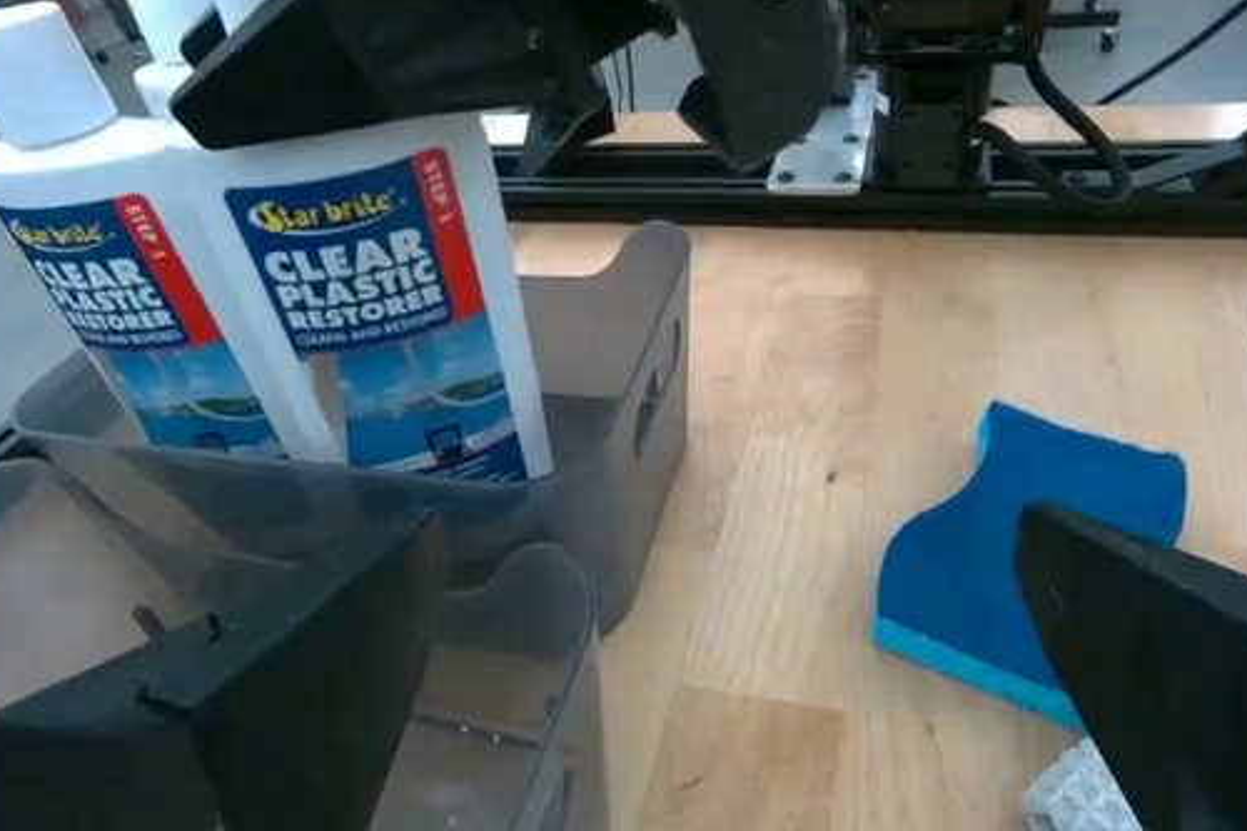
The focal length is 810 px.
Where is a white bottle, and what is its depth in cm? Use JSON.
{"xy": [352, 215], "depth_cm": 18.4}
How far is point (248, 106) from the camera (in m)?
0.157
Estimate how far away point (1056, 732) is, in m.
0.214
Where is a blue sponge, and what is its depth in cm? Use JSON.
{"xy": [951, 610], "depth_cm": 23.0}
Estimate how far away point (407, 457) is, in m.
0.229
